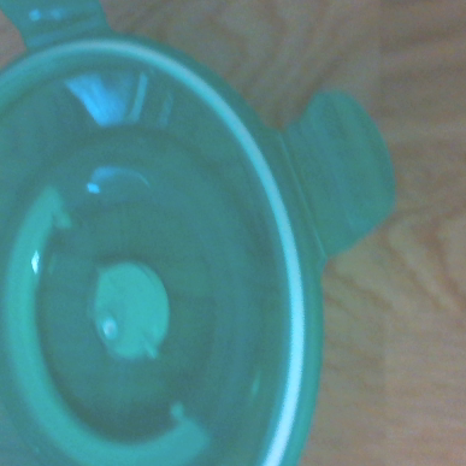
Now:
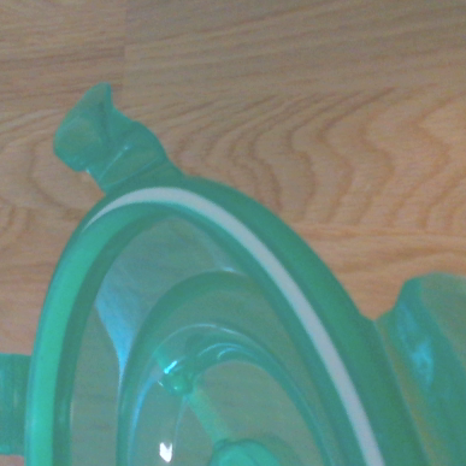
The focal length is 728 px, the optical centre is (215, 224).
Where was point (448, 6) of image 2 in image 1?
out of view
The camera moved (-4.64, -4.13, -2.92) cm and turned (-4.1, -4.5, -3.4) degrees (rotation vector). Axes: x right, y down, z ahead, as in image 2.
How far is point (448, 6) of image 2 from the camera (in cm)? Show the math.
Same point in image 1: out of view, so can't triangulate
Depth ≈ 23.6 cm
